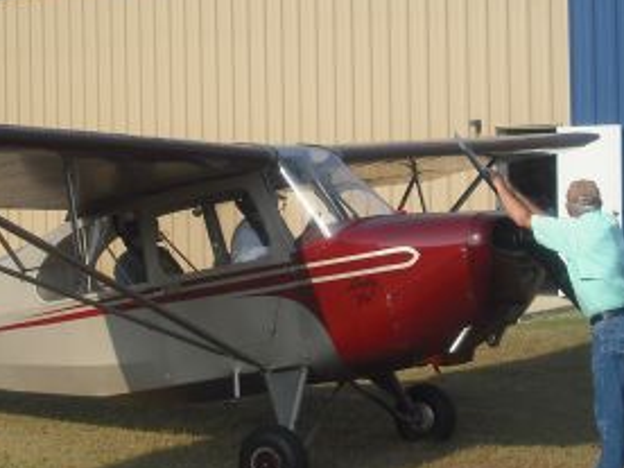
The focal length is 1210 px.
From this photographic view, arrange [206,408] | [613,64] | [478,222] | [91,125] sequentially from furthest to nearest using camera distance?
[91,125]
[613,64]
[206,408]
[478,222]

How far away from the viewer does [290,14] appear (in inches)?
798

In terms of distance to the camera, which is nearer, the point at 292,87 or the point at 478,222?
the point at 478,222

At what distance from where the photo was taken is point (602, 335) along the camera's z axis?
6.82 metres

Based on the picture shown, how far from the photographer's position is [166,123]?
2182 cm

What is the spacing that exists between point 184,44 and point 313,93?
292cm

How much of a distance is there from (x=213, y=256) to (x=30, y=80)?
1640 centimetres

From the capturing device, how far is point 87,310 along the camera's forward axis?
8.75 metres

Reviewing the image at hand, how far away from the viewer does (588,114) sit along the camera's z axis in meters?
17.9

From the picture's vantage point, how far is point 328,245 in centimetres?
764

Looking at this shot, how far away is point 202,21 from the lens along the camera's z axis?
69.8ft

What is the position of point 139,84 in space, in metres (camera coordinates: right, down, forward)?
(-3.17, -2.74, 22.09)

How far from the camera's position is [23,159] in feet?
24.8

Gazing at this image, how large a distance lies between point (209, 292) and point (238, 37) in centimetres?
1332

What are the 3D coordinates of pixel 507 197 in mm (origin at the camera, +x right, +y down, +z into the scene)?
(1150, -213, 7083)

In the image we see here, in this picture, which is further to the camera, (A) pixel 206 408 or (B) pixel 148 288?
(A) pixel 206 408

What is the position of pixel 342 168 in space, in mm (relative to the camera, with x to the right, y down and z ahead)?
(213, -458, 8412)

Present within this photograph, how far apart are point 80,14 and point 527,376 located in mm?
14254

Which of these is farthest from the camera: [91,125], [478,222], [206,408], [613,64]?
[91,125]

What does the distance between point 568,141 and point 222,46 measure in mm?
10396

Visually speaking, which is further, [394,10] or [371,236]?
[394,10]

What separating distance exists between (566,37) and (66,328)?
11362 millimetres

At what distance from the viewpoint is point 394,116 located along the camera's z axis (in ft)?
63.4
